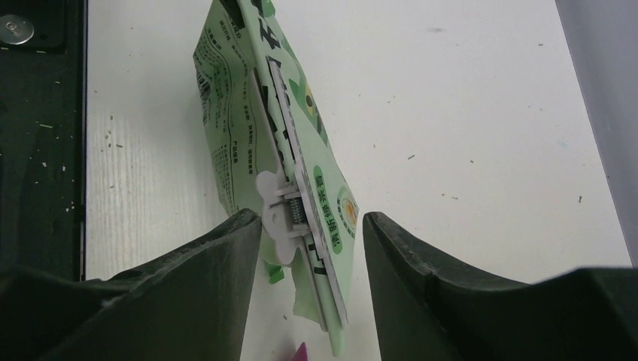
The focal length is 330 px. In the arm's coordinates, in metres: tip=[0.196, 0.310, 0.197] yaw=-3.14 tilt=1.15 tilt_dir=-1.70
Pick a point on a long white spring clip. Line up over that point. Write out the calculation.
Long white spring clip: pixel (279, 211)
Where the gripper would land: (303, 222)
Error right in the image ≈ -0.013 m
Error up in the image ≈ 0.004 m
Image right, in the arm's axes = (cos(yaw), sin(yaw)) = (cos(-3.14), sin(-3.14)) = (-1.000, -0.002)
Image up, in the arm's axes = (-sin(yaw), cos(yaw)) = (0.002, -1.000)
Move = error right × image right + error up × image up = -0.013 × (-1.000, -0.002) + 0.004 × (0.002, -1.000) = (0.013, -0.004) m
New position = tip + move = (0.196, 0.310) + (0.013, -0.004) = (0.209, 0.306) m
Length of the move = √(0.013² + (-0.004)²) = 0.014 m
Lined up before the move (within 0.02 m)? 0.014 < 0.02, so yes
